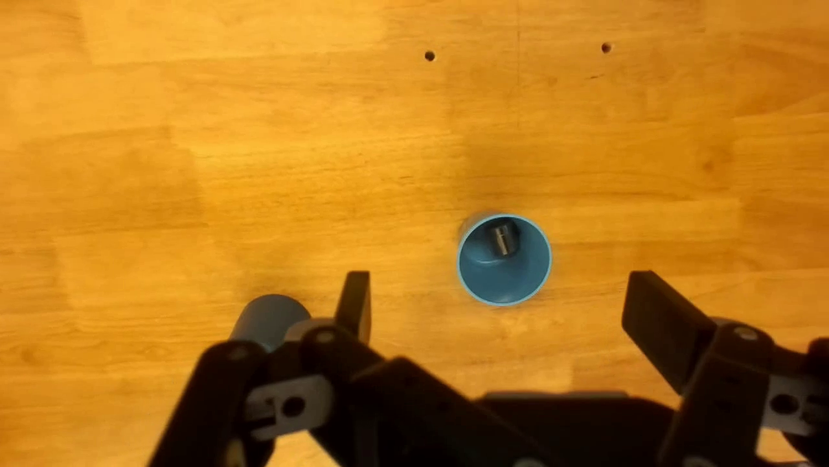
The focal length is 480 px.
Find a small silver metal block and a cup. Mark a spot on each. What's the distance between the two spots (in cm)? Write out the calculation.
Small silver metal block: at (505, 238), depth ≈ 44.9 cm
Cup: at (502, 282), depth ≈ 43.2 cm
Offset in the image plane ≈ 4.0 cm
Depth offset = 44.9 - 43.2 = 1.7 cm
Distance = √(offset in the image plane² + depth offset²) = √(4.0² + 1.7²) = 4.3 cm
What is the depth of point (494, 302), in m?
0.41
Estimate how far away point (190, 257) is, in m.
0.47
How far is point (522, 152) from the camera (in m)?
0.44
